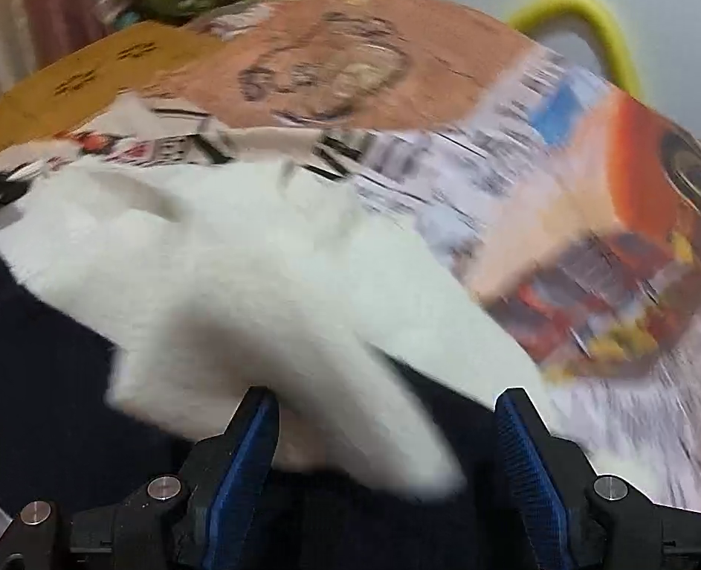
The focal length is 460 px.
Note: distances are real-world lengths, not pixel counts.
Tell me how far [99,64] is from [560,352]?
0.866 m

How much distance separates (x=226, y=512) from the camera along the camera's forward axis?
0.245 feet

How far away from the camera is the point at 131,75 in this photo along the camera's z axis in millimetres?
653

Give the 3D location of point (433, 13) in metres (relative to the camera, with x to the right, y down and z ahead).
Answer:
(0.119, -0.414, 0.605)

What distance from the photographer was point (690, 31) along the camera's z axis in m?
0.836

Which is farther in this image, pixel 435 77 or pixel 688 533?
pixel 435 77

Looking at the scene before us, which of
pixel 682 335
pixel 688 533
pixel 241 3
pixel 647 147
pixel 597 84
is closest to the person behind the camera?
pixel 688 533

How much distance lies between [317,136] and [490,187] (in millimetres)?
158

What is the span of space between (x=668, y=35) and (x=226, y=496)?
1.394 metres

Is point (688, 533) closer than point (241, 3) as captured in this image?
Yes

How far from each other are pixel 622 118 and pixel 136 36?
2.899 feet

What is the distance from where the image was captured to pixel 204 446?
9.2 centimetres

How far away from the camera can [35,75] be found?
68.5 centimetres

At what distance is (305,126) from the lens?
51.5cm

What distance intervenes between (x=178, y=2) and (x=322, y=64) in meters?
1.203

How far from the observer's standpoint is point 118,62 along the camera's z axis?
0.691 meters

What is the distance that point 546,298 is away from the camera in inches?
10.33

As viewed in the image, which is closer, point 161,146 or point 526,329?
point 526,329

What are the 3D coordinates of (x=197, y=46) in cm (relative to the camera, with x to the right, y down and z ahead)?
(-28.4, -42.9, 72.1)

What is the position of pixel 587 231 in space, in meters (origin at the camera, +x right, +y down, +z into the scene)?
(0.167, -0.038, 0.292)

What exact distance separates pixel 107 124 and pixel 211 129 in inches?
5.25

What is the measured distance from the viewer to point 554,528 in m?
0.066

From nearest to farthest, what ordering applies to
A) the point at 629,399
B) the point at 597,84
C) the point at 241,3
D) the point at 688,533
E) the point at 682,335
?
the point at 688,533 → the point at 629,399 → the point at 682,335 → the point at 597,84 → the point at 241,3
